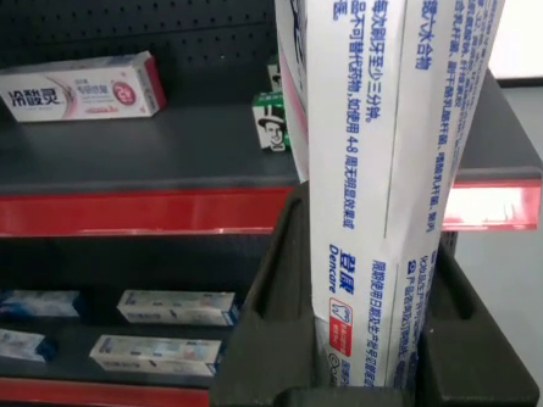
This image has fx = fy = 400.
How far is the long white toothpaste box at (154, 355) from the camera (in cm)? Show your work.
True span ≈ 5.7 cm
Opposite edges: (154, 372), (155, 338)
Apparent span = √((155 - 154)² + (372 - 338)²) = 34 px
Distance = focal length · true span / apparent span = 400 · 5.7 / 34 = 67.1 cm
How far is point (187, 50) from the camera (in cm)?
58.0
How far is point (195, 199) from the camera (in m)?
0.36
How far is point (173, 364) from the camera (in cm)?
65.5
